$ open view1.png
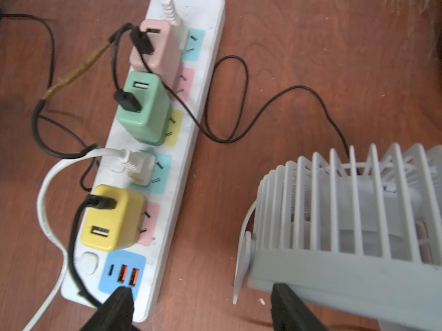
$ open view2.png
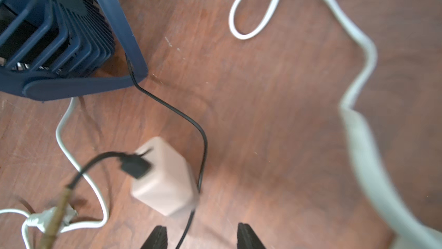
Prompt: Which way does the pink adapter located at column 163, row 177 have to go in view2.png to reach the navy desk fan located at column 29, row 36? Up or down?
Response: Up

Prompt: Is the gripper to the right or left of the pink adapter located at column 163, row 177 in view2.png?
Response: Right

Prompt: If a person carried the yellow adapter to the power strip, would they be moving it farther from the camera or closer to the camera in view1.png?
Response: Farther

